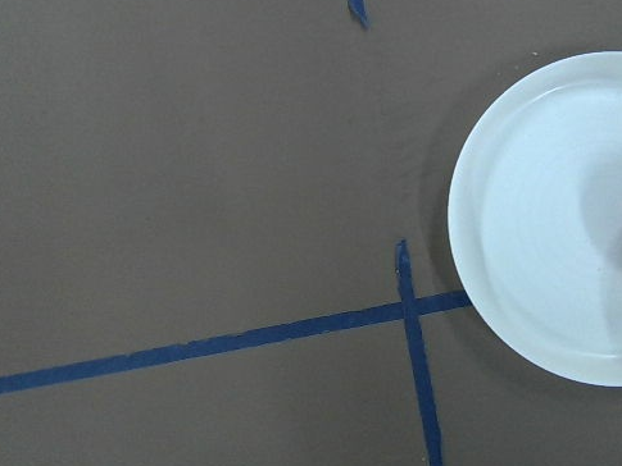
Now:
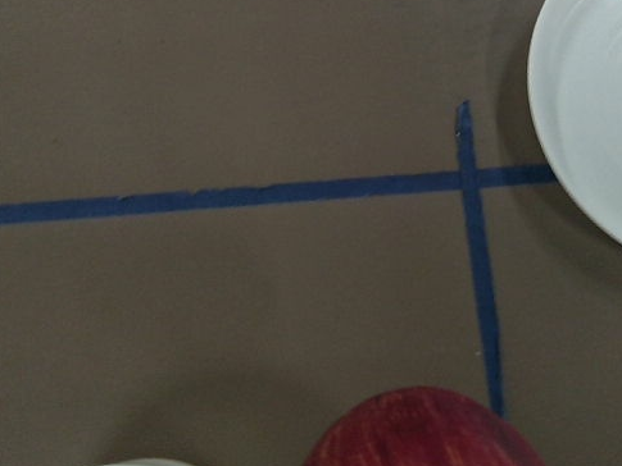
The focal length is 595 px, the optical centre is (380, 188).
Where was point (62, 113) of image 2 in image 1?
[70, 284]
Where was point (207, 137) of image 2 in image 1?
[188, 293]
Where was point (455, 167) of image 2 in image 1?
[397, 298]
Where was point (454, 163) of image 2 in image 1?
[396, 295]
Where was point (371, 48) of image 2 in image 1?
[318, 200]
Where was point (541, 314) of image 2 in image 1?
[481, 420]
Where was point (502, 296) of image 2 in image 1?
[446, 408]
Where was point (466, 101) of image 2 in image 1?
[403, 239]
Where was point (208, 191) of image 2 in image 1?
[194, 339]
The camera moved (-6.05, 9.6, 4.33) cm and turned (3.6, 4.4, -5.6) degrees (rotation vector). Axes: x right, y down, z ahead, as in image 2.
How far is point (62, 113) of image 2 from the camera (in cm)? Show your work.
Same point in image 1: (70, 284)
Lens distortion: small
Without the rotation = (70, 284) rotated by (-3.6, -4.4, 5.6) degrees = (-5, 293)
Disparity in y = 293 - 113 = 180 px
Pixels from centre = 293 - 188 = 105 px
Depth = (focal length * move down - pixels from centre * move ahead) / disparity = (595 * 9.6 - 105 * 4.33) / 180 = (5712 - 454.65) / 180 = 5257.35 / 180 = 29.2 cm
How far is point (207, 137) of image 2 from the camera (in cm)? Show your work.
Same point in image 1: (188, 293)
Lens distortion: small
Without the rotation = (188, 293) rotated by (-3.6, -4.4, 5.6) degrees = (122, 313)
Disparity in y = 313 - 137 = 176 px
Pixels from centre = 313 - 188 = 125 px
Depth = (focal length * move down - pixels from centre * move ahead) / disparity = (595 * 9.6 - 125 * 4.33) / 176 = (5712 - 541.25) / 176 = 5170.75 / 176 = 29.4 cm
